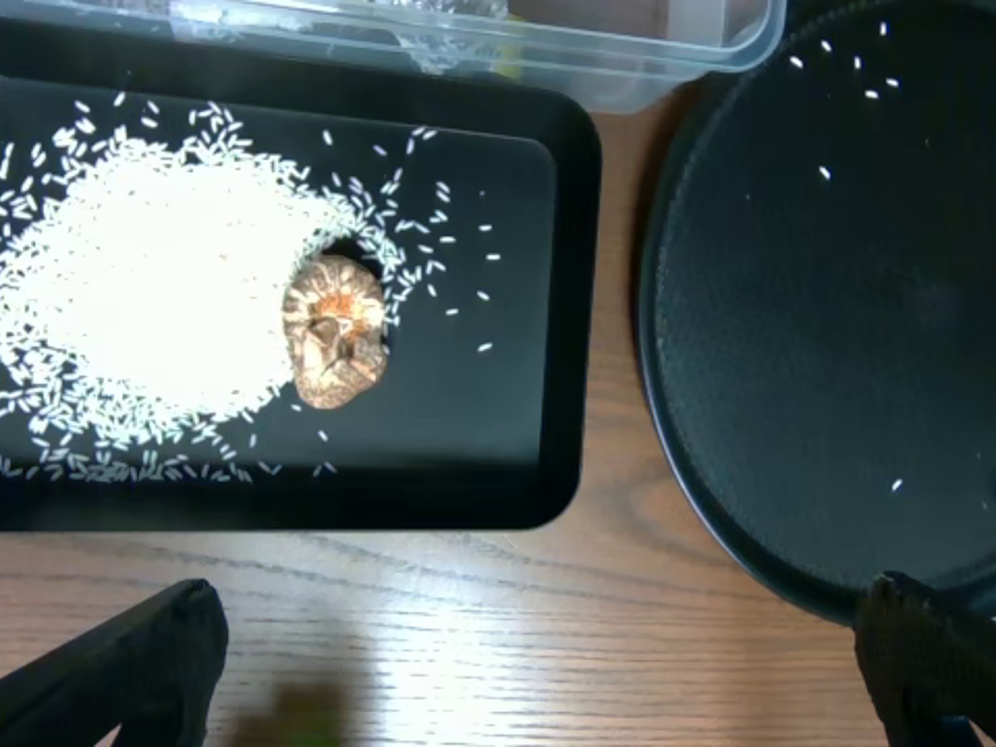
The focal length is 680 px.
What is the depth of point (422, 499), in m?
0.319
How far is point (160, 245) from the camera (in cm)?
28.5
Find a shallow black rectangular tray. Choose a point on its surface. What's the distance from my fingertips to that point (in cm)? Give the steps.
Where the fingertips would meet: pixel (536, 612), depth: about 9.5 cm
Shallow black rectangular tray: pixel (457, 443), depth: about 32.3 cm
Forward = object depth - fingertip depth = 32.3 - 9.5 = 22.8 cm
Right of the fingertips: about -4.0 cm
Down from the fingertips: about -0.1 cm
Distance = sqrt(forward^2 + right^2 + down^2) = sqrt(22.8^2 + (-4.0)^2 + (-0.1)^2) = 23.1 cm
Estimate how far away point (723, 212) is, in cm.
33.9
